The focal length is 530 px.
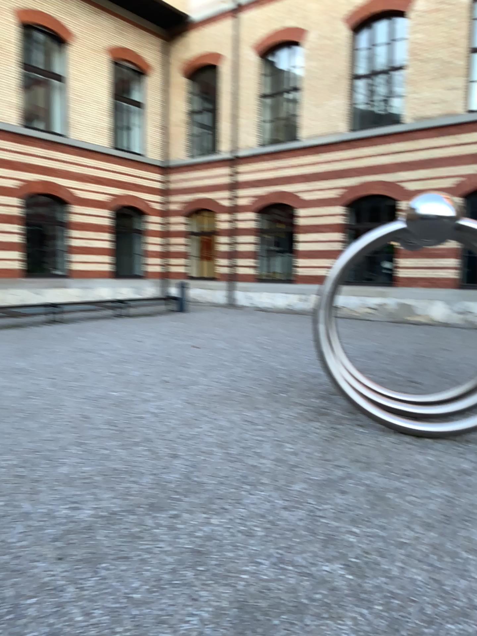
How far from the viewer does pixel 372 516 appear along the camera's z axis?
323 cm

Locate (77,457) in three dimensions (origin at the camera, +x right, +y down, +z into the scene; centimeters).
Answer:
(-124, 113, 405)

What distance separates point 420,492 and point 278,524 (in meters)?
1.11

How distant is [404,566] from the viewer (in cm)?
272

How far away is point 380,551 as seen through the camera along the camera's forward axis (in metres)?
2.85

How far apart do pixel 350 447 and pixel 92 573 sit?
251cm

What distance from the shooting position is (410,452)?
4352 mm

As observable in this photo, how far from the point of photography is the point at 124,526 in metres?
3.04

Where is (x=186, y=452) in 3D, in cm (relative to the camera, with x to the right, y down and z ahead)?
(-41, 113, 422)

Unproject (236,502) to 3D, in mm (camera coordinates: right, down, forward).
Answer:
(-9, 1229, 3381)

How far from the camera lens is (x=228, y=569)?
2.67 metres

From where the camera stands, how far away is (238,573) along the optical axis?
2637 mm

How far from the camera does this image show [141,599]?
2.43m

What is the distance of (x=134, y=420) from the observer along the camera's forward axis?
4.94 metres
